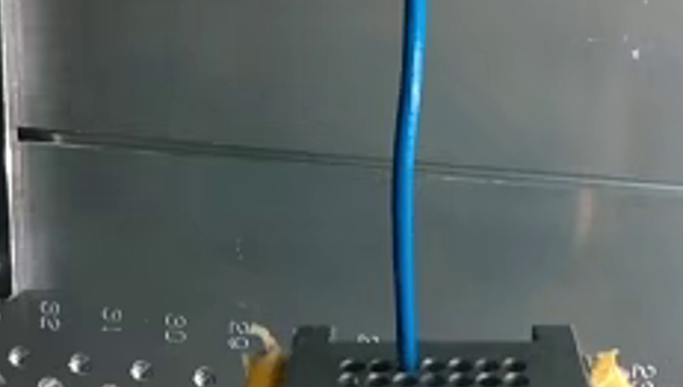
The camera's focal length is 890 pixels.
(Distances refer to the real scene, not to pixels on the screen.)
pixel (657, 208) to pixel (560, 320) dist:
4.1 cm
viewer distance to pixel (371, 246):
25.6 cm
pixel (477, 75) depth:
24.2 cm
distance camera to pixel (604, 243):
24.2 cm
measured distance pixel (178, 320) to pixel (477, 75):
11.6 cm
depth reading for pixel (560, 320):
24.7 cm
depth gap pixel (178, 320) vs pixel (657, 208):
3.7 cm
